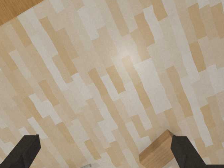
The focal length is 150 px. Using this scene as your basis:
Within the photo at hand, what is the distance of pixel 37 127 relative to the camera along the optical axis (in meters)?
0.23

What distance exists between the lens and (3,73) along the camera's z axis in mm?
205

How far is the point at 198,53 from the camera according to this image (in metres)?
0.18

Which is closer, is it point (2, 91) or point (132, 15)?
point (132, 15)

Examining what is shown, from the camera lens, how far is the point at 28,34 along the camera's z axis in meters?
0.19

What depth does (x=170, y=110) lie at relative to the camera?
0.686ft

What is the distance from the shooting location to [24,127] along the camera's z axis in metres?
0.23

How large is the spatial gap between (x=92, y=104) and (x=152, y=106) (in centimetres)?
8.1

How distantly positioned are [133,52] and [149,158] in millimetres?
146

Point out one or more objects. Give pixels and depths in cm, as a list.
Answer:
- block (157,153): 21.0 cm

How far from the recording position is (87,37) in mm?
186

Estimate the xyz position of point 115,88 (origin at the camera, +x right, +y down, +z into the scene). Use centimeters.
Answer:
(0.5, 0.6, 20.4)

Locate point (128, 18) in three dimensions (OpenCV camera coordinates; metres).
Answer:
(0.019, -0.075, 0.177)

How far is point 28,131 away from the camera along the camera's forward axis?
23.1cm

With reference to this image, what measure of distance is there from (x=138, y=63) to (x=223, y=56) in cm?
10.2

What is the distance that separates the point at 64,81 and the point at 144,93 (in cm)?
10.8

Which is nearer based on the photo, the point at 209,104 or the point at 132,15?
the point at 132,15
